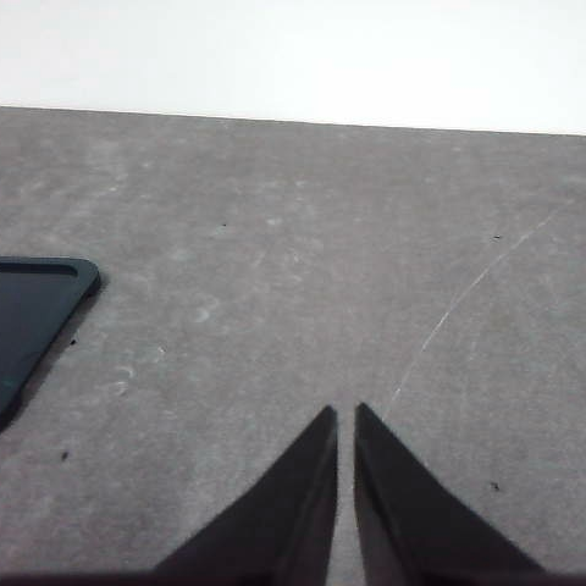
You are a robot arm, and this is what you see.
Operator: Is the dark tray located at [6, 304] further left than the gripper is?
Robot: Yep
Operator: Give the along-axis distance from the fingertip plane to the dark tray located at [6, 304]. No need to be exact. Spell it out.
Robot: Twenty-one centimetres
